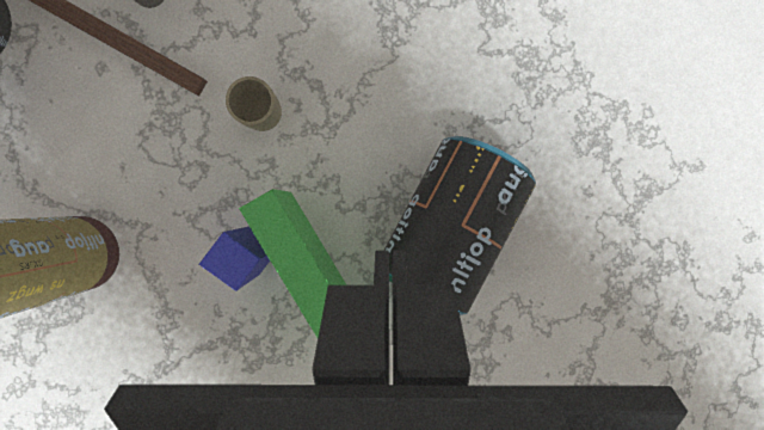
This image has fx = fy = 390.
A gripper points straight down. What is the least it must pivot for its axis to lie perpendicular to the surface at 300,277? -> 0 deg
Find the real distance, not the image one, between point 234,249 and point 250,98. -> 12 centimetres
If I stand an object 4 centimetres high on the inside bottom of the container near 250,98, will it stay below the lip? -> no
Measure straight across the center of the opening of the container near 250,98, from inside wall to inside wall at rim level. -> 3 centimetres
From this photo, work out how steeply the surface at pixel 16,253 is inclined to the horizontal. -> 90 deg
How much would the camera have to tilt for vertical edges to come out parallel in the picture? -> 87 deg
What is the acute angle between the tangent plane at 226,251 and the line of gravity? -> 90 deg
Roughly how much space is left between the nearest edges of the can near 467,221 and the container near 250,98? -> 12 centimetres
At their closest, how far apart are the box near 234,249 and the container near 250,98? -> 7 centimetres
